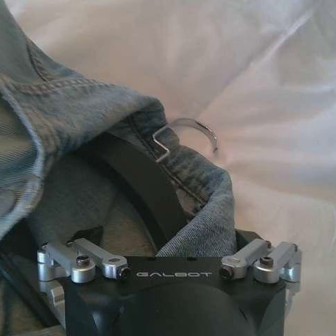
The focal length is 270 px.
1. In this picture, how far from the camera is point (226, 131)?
roughly 0.290 m
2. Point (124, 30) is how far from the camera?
roughly 0.296 m
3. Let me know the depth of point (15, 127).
roughly 0.177 m
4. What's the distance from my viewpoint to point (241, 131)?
roughly 0.294 m
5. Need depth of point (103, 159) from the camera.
roughly 0.218 m
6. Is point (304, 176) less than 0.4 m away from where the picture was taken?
yep
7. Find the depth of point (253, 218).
roughly 0.259 m
